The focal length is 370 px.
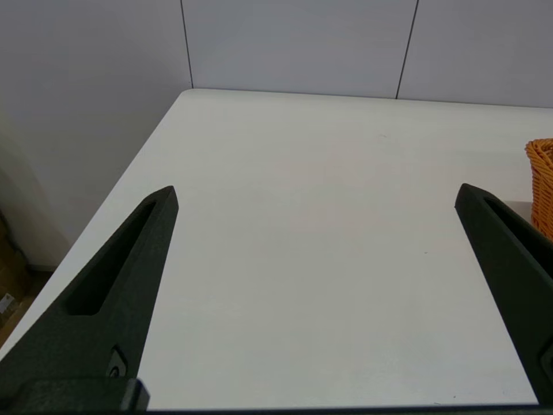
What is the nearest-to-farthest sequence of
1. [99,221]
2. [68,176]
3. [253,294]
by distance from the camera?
[253,294] → [99,221] → [68,176]

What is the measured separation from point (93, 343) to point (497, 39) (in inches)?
27.24

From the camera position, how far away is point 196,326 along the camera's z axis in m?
0.294

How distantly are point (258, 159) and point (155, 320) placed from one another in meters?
0.249

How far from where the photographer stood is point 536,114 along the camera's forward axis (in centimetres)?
61.7

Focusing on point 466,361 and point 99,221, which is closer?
point 466,361

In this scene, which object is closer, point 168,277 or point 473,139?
point 168,277

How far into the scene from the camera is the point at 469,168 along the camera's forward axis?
480 mm

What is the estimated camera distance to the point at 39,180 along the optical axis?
2.870 ft

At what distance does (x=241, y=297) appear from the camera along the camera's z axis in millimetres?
315

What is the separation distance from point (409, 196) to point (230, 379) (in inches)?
11.26

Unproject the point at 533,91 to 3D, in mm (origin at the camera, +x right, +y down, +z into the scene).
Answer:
(444, -201, 617)

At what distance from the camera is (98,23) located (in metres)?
0.614

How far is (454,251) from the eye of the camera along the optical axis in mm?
363

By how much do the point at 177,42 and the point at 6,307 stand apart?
36.46 inches

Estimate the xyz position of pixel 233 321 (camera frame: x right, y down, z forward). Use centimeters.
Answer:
(-3.4, 9.1, 29.8)

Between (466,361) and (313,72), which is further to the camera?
(313,72)

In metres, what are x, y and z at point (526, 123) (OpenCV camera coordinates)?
(0.413, -0.138, 0.590)

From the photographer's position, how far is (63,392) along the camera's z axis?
5.7 centimetres

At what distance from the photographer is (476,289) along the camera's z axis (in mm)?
328

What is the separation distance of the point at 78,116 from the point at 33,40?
0.143m

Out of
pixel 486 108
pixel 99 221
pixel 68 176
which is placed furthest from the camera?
pixel 68 176

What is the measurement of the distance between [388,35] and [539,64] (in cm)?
25.9
